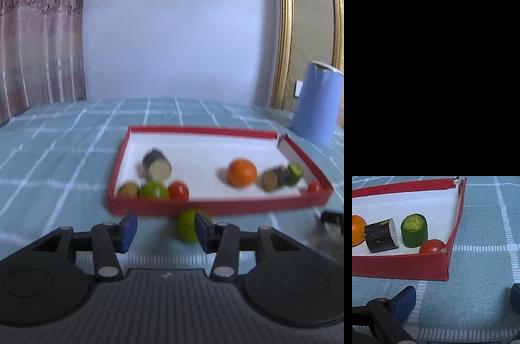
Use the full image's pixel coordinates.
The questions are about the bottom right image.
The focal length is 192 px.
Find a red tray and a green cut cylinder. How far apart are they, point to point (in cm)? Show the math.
Red tray: at (371, 267), depth: about 16.8 cm
Green cut cylinder: at (414, 230), depth: about 20.1 cm
Difference in the image plane: about 5.1 cm
Depth difference = 20.1 - 16.8 = 3.3 cm
Distance = sqrt(difference in the image plane^2 + depth difference^2) = sqrt(5.1^2 + 3.3^2) = 6.1 cm
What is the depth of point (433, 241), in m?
0.19
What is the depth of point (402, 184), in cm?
31.0
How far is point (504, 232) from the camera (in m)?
0.24
